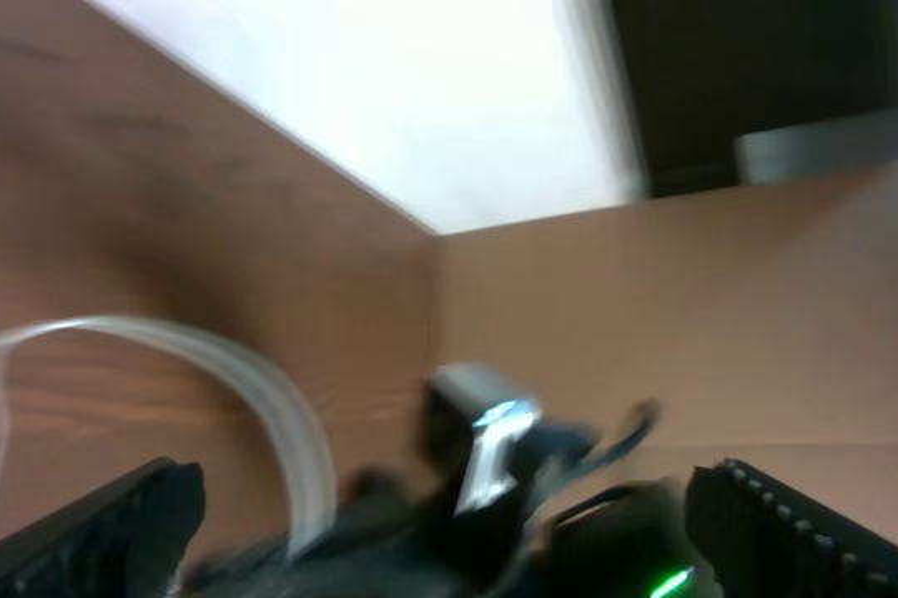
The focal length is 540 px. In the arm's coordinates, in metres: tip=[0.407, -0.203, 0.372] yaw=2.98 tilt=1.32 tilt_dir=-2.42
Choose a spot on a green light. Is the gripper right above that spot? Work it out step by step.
Green light: pixel (680, 575)
Where the gripper would land: left of the picture
Offset right in the picture ≈ 0.165 m
Offset up in the picture ≈ -0.026 m
Picture right, in the arm's axes = (cos(yaw), sin(yaw)) = (cos(2.98), sin(2.98)) = (-0.987, 0.161)
Picture up, in the arm's axes = (-sin(yaw), cos(yaw)) = (-0.161, -0.987)
Move = offset right × picture right + offset up × picture up = 0.165 × (-0.987, 0.161) + (-0.026) × (-0.161, -0.987) = (-0.159, 0.052) m
Target = tip + move = (0.407, -0.203) + (-0.159, 0.052) = (0.248, -0.151) m
Distance to move = √((-0.159)² + 0.052²) = 0.167 m
Lined up (within 0.02 m)? 0.167 ≥ 0.02, so no
